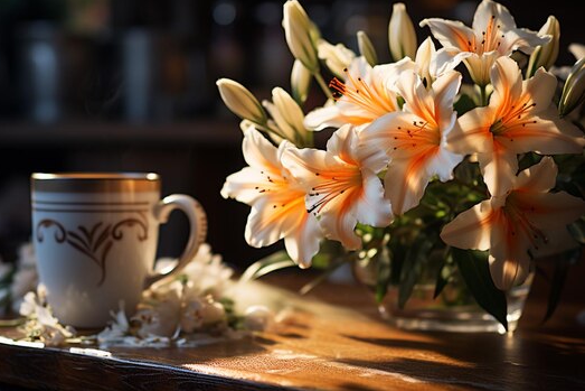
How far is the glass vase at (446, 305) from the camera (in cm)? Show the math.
Edge pixels: (353, 272), (532, 284)
True size ≈ 17.8 cm
Apparent size = √((532 − 353)² + (284 − 272)²) = 179 px
Focal length ≈ 930 px
Depth = focal length × true size ÷ apparent size = 930 × 17.8 ÷ 179 = 92.5 cm
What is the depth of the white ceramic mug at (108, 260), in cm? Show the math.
Edge pixels: (32, 237), (205, 237)
True size ≈ 16.6 cm
Apparent size = 205 − 32 = 173 px
Depth = focal length × true size ÷ apparent size = 930 × 16.6 ÷ 173 = 89.2 cm
